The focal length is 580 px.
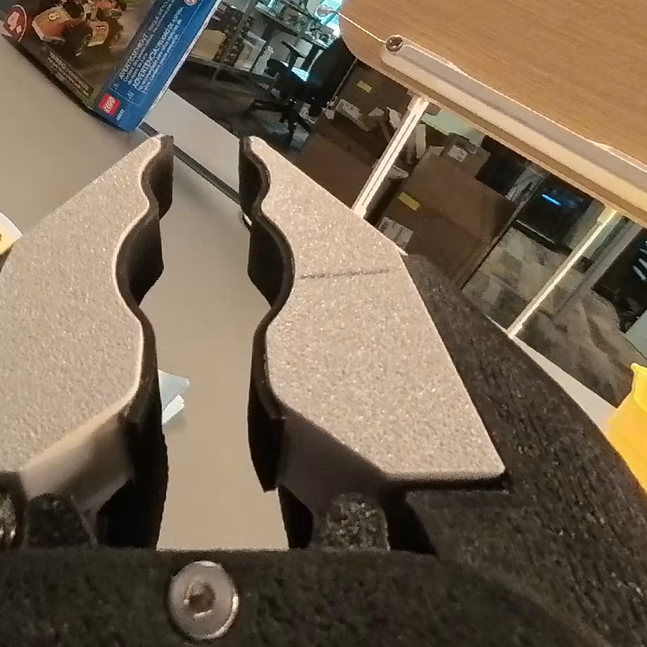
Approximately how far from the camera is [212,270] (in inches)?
13.75

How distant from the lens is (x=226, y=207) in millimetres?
444

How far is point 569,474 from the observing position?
7.5 centimetres

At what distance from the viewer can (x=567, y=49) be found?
0.382 meters

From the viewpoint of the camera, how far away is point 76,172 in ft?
1.123

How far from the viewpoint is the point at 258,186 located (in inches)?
4.42

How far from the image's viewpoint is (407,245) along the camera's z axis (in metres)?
2.896

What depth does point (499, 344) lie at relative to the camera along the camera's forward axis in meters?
0.088

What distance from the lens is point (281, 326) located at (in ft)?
0.278

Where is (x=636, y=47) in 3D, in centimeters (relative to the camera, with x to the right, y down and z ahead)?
(18.7, -17.3, 37.2)
